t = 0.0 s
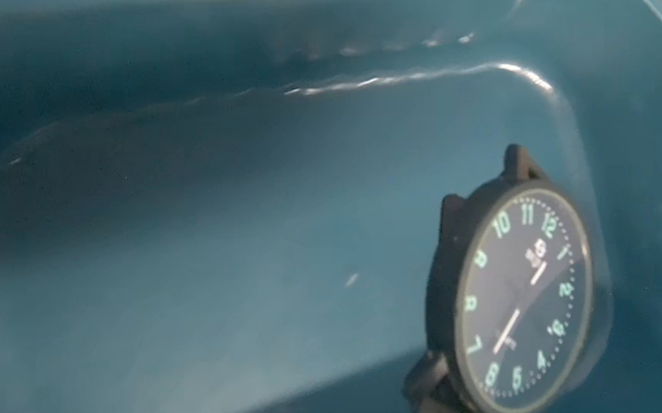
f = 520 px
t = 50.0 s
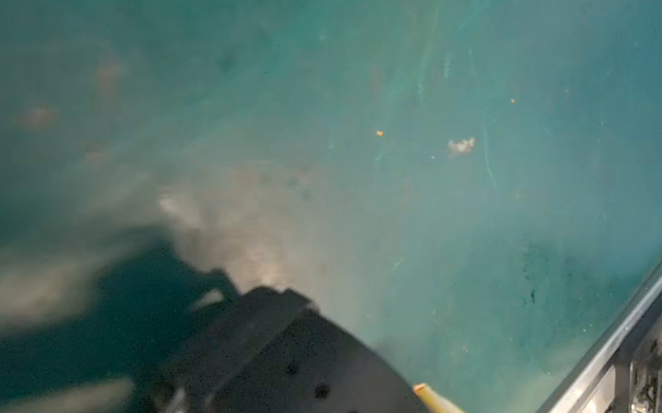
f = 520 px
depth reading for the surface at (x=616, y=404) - 11.7 inches.
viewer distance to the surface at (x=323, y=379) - 3.7 inches.
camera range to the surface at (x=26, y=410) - 3.9 inches.
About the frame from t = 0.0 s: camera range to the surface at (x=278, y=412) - 7.6 inches.
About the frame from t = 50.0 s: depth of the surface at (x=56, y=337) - 3.9 inches.
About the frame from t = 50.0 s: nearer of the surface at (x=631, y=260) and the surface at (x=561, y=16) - The surface at (x=561, y=16).
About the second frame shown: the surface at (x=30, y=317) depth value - 3.7 inches.
